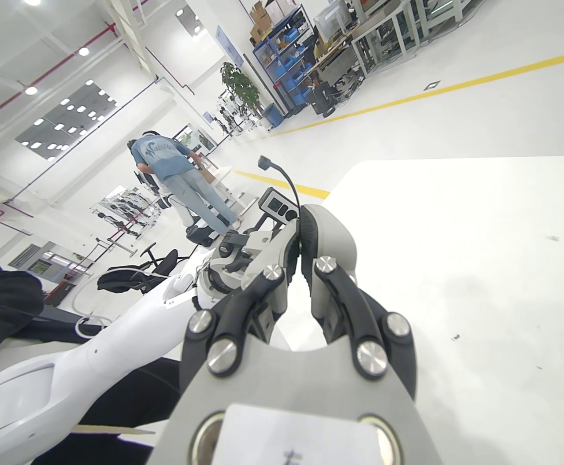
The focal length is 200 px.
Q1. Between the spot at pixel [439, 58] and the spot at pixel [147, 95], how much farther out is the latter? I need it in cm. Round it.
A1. 292

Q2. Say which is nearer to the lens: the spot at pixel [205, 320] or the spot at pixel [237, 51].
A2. spot at pixel [205, 320]

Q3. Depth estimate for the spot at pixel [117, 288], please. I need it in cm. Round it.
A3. 207

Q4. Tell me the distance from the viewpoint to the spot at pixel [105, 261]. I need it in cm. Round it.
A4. 473

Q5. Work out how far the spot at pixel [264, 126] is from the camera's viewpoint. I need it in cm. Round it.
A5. 572

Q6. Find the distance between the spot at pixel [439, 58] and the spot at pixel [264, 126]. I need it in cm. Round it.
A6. 436

